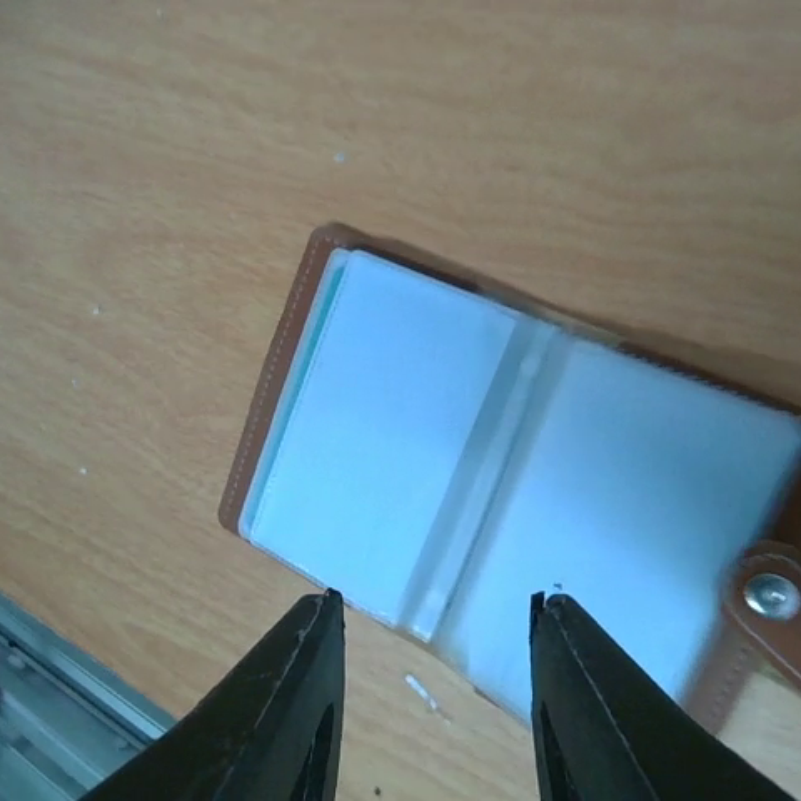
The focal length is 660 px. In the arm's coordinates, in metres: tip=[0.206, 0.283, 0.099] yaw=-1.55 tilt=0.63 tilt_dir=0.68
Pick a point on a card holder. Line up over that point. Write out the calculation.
Card holder: at (538, 501)
Spot straight below the gripper: (555, 543)
Offset right in the picture ≈ -0.006 m
Offset up in the picture ≈ 0.010 m
Picture right, in the arm's axes = (cos(yaw), sin(yaw)) = (cos(-1.55), sin(-1.55)) = (0.021, -1.000)
Picture up, in the arm's axes = (-sin(yaw), cos(yaw)) = (1.000, 0.021)
Move = offset right × picture right + offset up × picture up = -0.006 × (0.021, -1.000) + 0.010 × (1.000, 0.021) = (0.010, 0.006) m
New position = tip + move = (0.206, 0.283) + (0.010, 0.006) = (0.216, 0.289) m
Length of the move = √(0.010² + 0.006²) = 0.012 m
Lined up already (within 0.02 m)? 0.012 < 0.02, so yes
